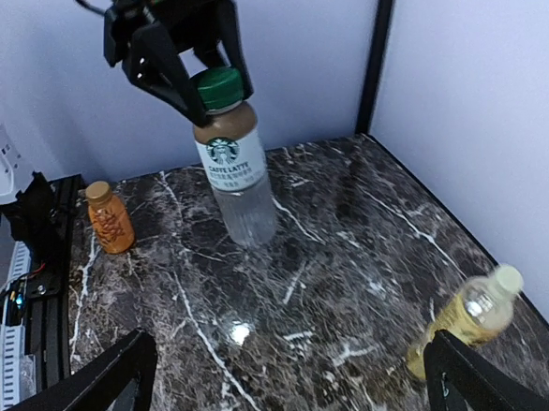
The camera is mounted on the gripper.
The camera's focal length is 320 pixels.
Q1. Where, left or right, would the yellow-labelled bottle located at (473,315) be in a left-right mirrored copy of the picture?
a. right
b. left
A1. b

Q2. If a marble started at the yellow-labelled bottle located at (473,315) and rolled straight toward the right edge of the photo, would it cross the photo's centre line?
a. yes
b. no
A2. b

